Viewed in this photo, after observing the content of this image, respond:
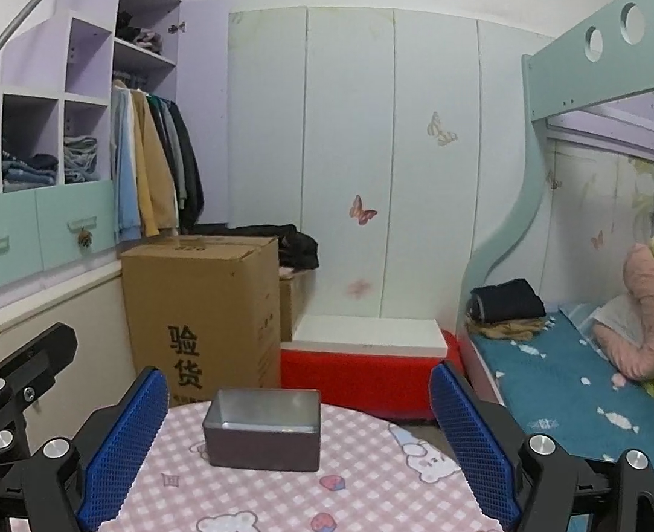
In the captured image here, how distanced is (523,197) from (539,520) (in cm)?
177.2

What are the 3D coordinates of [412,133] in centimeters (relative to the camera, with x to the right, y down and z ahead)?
(38.7, -58.7, 157.2)

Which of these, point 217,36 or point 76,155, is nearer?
point 76,155

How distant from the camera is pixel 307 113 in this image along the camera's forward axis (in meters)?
1.601

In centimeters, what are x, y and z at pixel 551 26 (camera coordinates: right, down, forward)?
(115.8, -119.7, 133.7)

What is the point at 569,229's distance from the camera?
1560 millimetres

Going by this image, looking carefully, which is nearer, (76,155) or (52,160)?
(52,160)

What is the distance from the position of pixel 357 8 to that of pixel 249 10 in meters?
0.525

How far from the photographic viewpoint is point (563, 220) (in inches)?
61.27

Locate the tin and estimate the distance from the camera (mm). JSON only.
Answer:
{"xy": [264, 437], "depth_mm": 406}

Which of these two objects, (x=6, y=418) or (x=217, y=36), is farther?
(x=217, y=36)

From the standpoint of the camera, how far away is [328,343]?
1.510 metres

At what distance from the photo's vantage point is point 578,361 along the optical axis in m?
1.200

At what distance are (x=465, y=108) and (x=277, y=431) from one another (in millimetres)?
1587

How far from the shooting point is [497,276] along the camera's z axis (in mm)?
1660

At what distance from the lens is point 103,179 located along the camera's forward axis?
3.746 ft

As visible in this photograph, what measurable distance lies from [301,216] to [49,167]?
111.3 centimetres

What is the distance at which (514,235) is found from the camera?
5.227 ft
